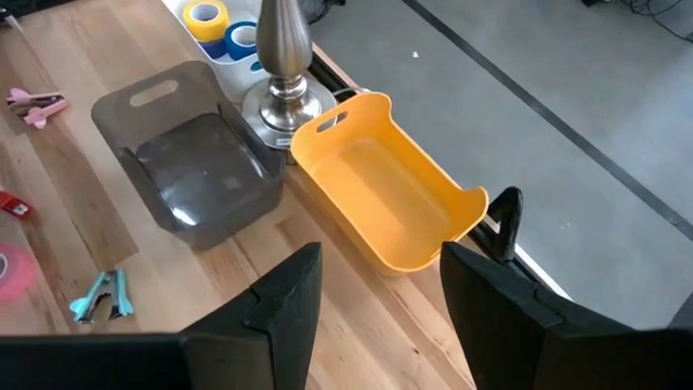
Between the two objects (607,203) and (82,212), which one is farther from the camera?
(607,203)

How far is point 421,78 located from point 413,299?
5.175 ft

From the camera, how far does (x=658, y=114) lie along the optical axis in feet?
6.076

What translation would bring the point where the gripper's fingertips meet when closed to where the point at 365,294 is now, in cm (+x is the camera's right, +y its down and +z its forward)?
(0.3, 9.3, 28.7)

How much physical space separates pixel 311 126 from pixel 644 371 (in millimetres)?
381

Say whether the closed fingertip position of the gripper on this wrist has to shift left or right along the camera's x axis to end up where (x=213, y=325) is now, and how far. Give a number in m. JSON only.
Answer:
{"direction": "left", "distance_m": 0.034}

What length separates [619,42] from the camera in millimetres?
2102

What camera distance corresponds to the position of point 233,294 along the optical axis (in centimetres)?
38.1

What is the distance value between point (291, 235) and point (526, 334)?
37.2cm

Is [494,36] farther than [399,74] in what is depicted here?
Yes

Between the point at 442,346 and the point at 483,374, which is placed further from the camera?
the point at 442,346

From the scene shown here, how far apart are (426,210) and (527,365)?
387 millimetres

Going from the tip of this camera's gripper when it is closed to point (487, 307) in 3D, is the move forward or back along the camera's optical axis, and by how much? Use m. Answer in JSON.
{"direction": "back", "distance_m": 0.033}

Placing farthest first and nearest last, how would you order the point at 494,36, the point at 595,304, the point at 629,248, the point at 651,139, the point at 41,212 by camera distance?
the point at 494,36 > the point at 651,139 > the point at 629,248 > the point at 595,304 > the point at 41,212

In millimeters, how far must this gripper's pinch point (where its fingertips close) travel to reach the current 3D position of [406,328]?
307

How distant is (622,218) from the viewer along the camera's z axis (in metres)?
1.519

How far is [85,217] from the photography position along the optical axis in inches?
15.83

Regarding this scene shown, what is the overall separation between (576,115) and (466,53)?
2.141ft

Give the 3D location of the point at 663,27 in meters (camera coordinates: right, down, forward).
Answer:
(1.976, -1.071, 2.223)

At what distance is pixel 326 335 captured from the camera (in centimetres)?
37.3

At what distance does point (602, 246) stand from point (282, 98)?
155.6 cm

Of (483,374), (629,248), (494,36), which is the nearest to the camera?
(483,374)

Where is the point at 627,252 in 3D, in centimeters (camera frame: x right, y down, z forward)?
(113.8, 24.0, 144.3)

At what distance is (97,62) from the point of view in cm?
50.9

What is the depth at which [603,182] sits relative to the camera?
1600 mm

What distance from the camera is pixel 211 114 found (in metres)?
0.482

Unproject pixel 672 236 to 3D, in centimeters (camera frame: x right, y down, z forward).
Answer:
(138.1, 18.0, 150.2)
